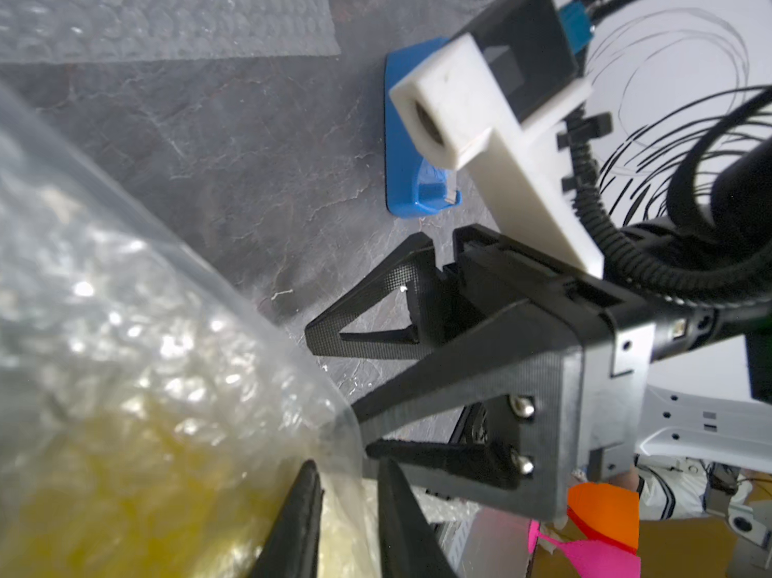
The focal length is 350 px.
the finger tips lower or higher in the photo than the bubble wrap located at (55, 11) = lower
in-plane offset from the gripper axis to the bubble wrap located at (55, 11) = left 9.5 cm / up 10.8 cm
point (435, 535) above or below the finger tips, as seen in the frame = below
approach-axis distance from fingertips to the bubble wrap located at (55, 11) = 7.5 cm
